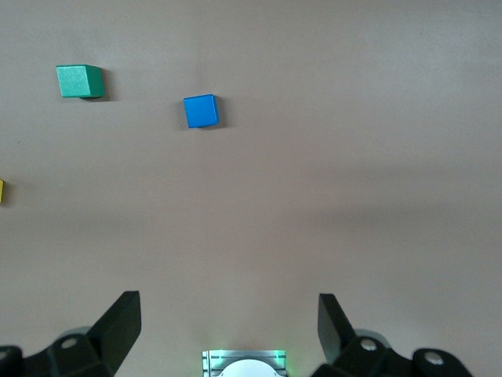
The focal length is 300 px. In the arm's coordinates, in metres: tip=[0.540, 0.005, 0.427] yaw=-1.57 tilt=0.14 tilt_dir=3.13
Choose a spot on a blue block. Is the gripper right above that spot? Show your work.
Blue block: pixel (201, 109)
Going straight down, the gripper lands at: (245, 163)
Offset right in the image ≈ -0.071 m
Offset up in the image ≈ 0.101 m
Image right, in the arm's axes = (cos(yaw), sin(yaw)) = (cos(-1.57), sin(-1.57)) = (0.001, -1.000)
Image up, in the arm's axes = (-sin(yaw), cos(yaw)) = (1.000, 0.001)
Move = offset right × image right + offset up × image up = -0.071 × (0.001, -1.000) + 0.101 × (1.000, 0.001) = (0.101, 0.071) m
Target = tip + move = (0.540, 0.005) + (0.101, 0.071) = (0.641, 0.076) m
Length of the move = √(0.101² + 0.071²) = 0.123 m
Lined up (within 0.02 m)? 0.123 ≥ 0.02, so no
